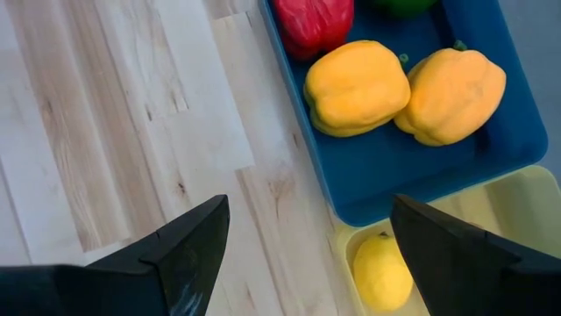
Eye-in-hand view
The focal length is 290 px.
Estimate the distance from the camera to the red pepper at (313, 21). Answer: 22.4 centimetres
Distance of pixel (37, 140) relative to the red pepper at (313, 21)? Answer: 27.0 centimetres
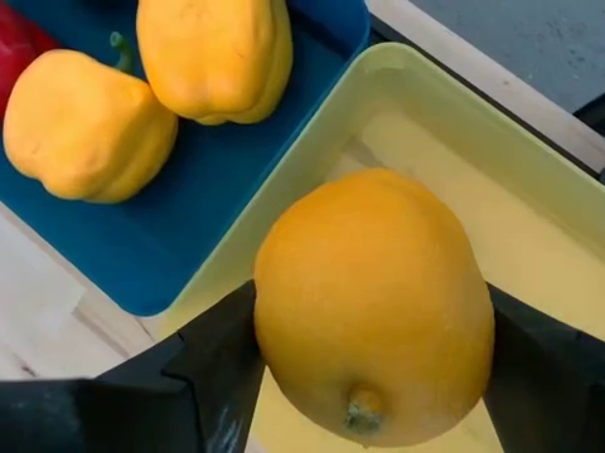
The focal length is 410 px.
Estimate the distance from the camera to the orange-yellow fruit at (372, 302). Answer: 6.7 centimetres
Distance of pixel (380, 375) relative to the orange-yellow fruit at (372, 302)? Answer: 1.2 centimetres
